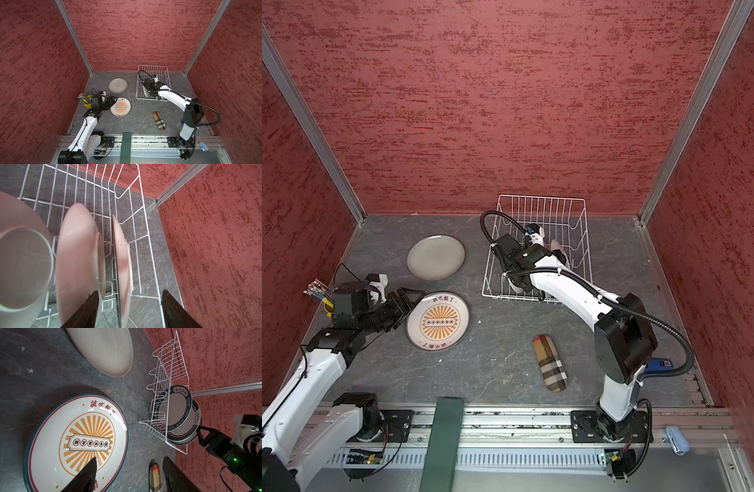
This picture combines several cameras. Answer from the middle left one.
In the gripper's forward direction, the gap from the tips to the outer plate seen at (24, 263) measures 3.6 cm.
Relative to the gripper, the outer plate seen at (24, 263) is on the left.
